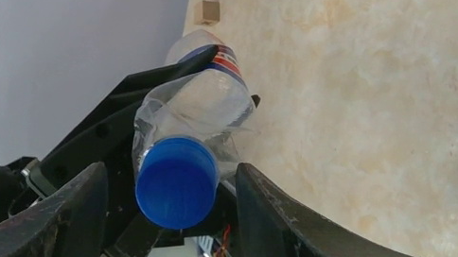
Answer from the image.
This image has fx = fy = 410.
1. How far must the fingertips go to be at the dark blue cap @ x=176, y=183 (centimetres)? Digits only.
0.6
